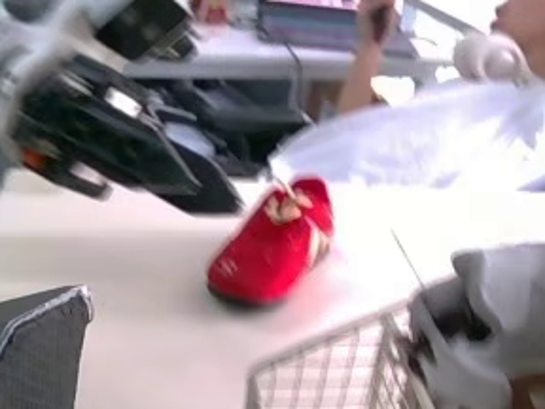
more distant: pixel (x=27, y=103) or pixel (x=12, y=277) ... pixel (x=12, y=277)
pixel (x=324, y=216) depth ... 25 inches
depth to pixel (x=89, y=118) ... 14 inches
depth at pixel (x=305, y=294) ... 24 inches
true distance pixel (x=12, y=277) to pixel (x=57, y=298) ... 21 inches
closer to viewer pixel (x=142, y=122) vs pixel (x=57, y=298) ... pixel (x=57, y=298)
